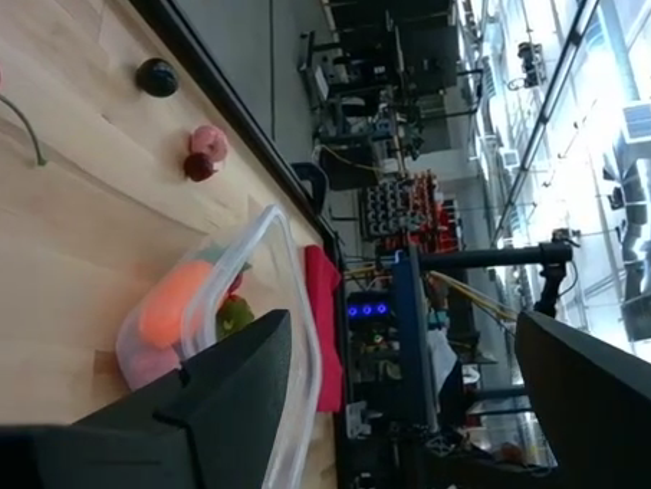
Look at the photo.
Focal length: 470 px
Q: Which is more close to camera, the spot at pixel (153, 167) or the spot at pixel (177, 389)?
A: The spot at pixel (177, 389).
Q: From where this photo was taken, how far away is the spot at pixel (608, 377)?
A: 0.069 metres.
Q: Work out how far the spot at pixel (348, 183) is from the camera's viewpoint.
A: 5.326 metres.
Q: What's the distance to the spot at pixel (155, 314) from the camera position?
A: 0.267 metres.
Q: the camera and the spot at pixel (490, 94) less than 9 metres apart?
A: Yep.
